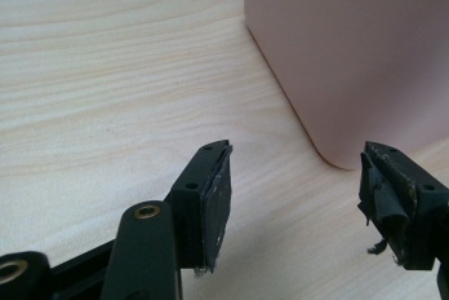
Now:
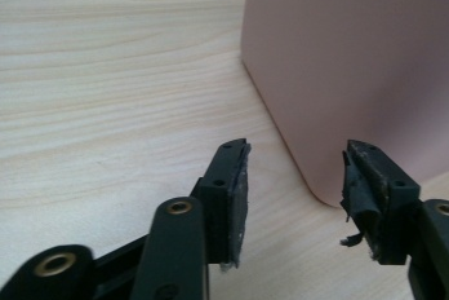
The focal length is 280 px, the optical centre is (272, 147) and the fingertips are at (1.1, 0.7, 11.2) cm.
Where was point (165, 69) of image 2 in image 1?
[169, 36]
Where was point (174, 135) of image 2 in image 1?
[181, 101]
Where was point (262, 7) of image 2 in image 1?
out of view
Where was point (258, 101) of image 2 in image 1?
[265, 66]
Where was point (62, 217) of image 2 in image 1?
[76, 182]
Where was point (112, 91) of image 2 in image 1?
[117, 60]
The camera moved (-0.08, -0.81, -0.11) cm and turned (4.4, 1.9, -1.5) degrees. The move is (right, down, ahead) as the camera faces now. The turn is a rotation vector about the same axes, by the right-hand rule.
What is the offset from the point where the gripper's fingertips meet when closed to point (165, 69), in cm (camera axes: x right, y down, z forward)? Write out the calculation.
Match in image 1: (169, 36)
Lens distortion: small
Corrected for the turn = (169, 36) rotated by (-4.4, -1.9, 1.5) degrees = (164, 56)
Shift in y = 56 − 69 = -13 px
Pixels from centre = 56 − 147 = -91 px
Depth = (focal length × move down − pixels from centre × move ahead) / shift = (280 × (-0.81) − (-91) × (-0.11)) / (-13) = (-226.8 − 10.01) / (-13) = -236.81 / (-13) = 18.2 cm
Right of the camera = (x − centre x) × depth / focal length = (165 − 272) × 18.2 / 280 = -7.0 cm
Down from the camera = (y − centre y) × depth / focal length = (69 − 147) × 18.2 / 280 = -5.1 cm
Offset = (right, down, depth) − fingertips = (-7.0, -5.1, 18.2) − (1.1, 0.7, 11.2) = (-8.1, -5.8, 7.0) cm
If I closed now, would that point be between the fingertips? no
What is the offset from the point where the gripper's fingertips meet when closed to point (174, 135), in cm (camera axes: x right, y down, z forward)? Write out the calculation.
Match in image 1: (181, 101)
Lens distortion: small
Corrected for the turn = (181, 101) rotated by (-4.4, -1.9, 1.5) degrees = (173, 120)
Shift in y = 120 − 135 = -15 px
Pixels from centre = 120 − 147 = -27 px
Depth = (focal length × move down − pixels from centre × move ahead) / shift = (280 × (-0.81) − (-27) × (-0.11)) / (-15) = (-226.8 − 2.97) / (-15) = -229.77 / (-15) = 15.3 cm
Right of the camera = (x − centre x) × depth / focal length = (174 − 272) × 15.3 / 280 = -5.4 cm
Down from the camera = (y − centre y) × depth / focal length = (135 − 147) × 15.3 / 280 = -0.7 cm
Offset = (right, down, depth) − fingertips = (-5.4, -0.7, 15.3) − (1.1, 0.7, 11.2) = (-6.5, -1.4, 4.1) cm
If I closed now, would that point be between the fingertips? no
